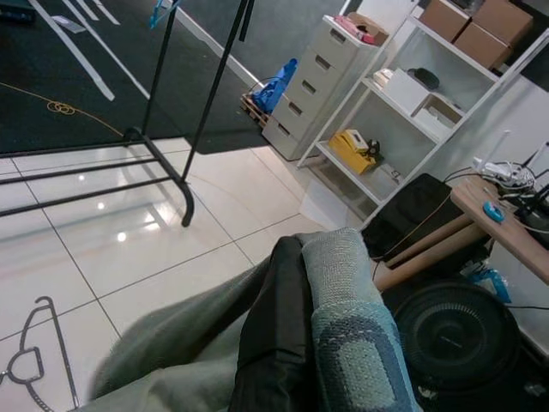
Question: Find the distance between the surface at (82, 93) and the camera.
A: 0.99 m
B: 1.46 m
Answer: B

Question: Would you say the surface at (22, 169) or the surface at (55, 17) is farther from the camera?
A: the surface at (22, 169)
B: the surface at (55, 17)
Answer: B

Question: The surface at (115, 259) — depth?
A: 1.94 m
B: 0.59 m
C: 1.07 m
D: 0.32 m
Answer: C

Question: How far is the surface at (208, 239) from the surface at (82, 93)?
A: 0.85 m
B: 3.40 m
C: 1.70 m
D: 6.80 m
Answer: A

Question: what is distance of the surface at (159, 229) to the camera
A: 0.68 m
B: 1.22 m
Answer: B

Question: What's the z-distance of the surface at (208, 239) from the camera?
A: 0.39 m
B: 0.71 m
C: 1.31 m
Answer: C

